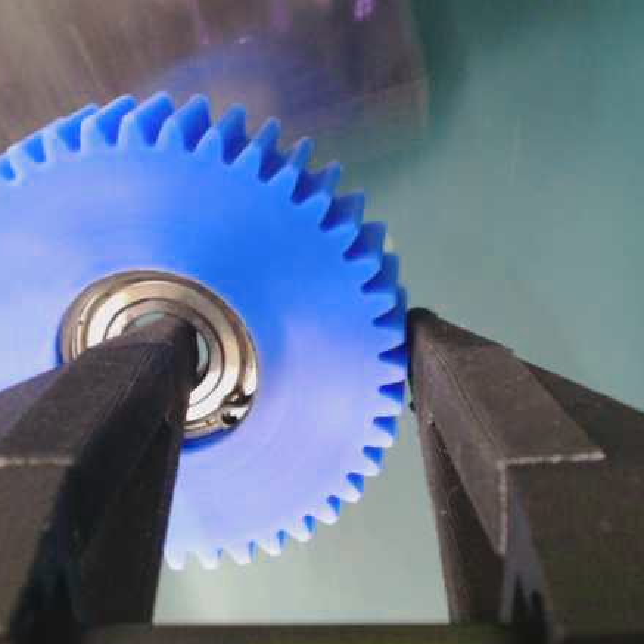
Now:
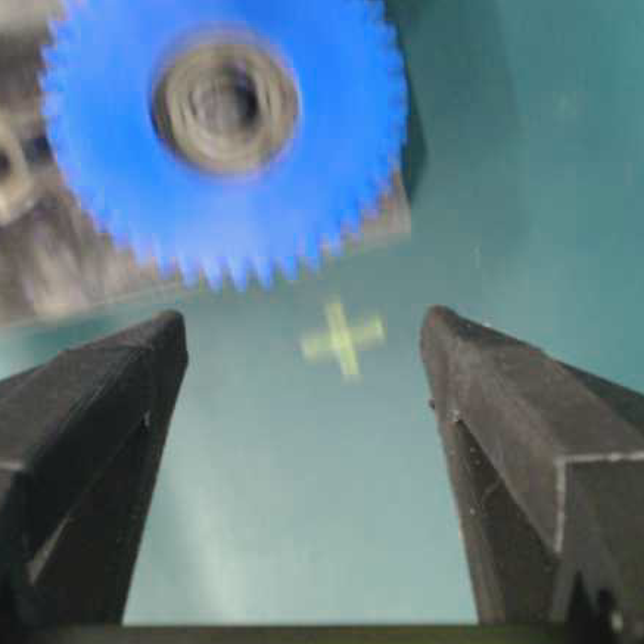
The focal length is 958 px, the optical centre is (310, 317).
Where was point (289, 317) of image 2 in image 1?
hidden
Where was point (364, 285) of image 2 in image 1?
hidden
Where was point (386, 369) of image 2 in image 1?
hidden
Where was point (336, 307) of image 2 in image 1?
hidden
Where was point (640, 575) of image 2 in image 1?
on the gripper
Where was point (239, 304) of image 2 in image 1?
hidden
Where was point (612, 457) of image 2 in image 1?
on the gripper
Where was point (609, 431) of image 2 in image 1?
on the gripper
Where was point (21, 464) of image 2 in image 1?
on the gripper
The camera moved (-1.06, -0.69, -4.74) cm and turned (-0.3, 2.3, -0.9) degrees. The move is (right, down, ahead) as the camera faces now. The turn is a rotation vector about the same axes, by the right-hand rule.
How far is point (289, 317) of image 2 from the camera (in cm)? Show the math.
In image 1: hidden, so can't triangulate
Estimated depth ≈ 30.8 cm
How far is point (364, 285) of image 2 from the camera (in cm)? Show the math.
In image 1: hidden, so can't triangulate
Estimated depth ≈ 30.4 cm
